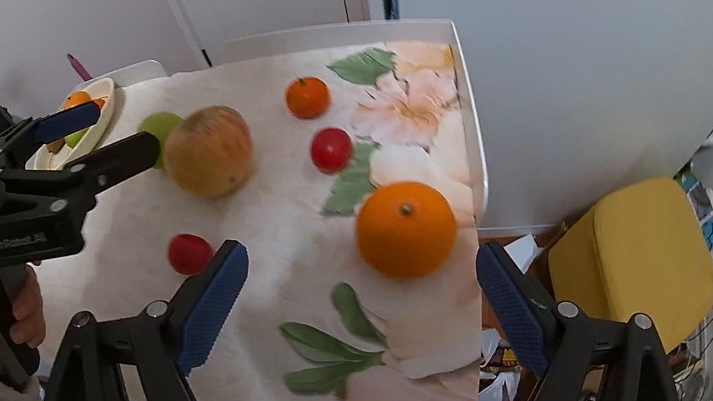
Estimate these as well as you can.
Explaining to a person looking back at the camera: is the green apple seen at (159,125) on their right or left relative to the large orange seen at (407,228)? Right.
A gripper sweeps horizontally across the image from the right edge to the left edge. Which does it pass first, the green apple or the large orange seen at (407,228)? The large orange.
If a point cloud filter discards everything beyond a cutoff distance, which of the green apple or the large orange seen at (407,228) could survive while the other is cut? The large orange.
Were the photo printed and hung upside down on a wall, which of the green apple or the large orange seen at (407,228) would be seen nearer the ceiling? The large orange.
Suppose a lens blur is added that grows stronger with distance from the camera. Which of the large orange seen at (407,228) or the green apple would be less blurred? The large orange.
